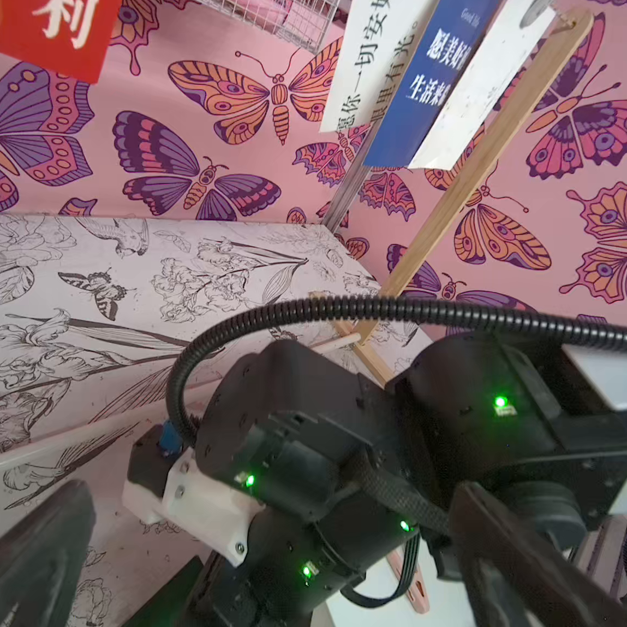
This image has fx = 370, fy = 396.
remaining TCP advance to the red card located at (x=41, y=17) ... 0.095 m
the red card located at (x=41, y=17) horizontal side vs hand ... Left
